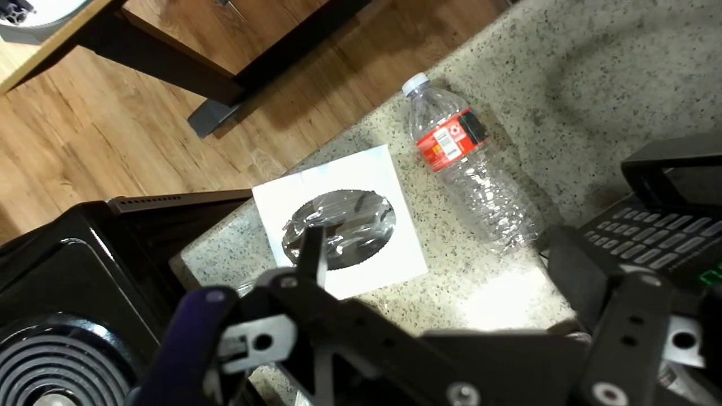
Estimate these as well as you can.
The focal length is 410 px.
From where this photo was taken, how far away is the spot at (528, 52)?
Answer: Maybe 45.1 cm.
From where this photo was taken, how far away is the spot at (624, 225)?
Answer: Maybe 35.9 cm.
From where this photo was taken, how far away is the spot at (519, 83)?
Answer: Maybe 45.4 cm.
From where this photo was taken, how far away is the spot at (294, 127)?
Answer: Maybe 134.5 cm.
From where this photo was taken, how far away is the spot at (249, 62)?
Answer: Maybe 132.3 cm.
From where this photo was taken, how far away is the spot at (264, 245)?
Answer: Maybe 49.3 cm.
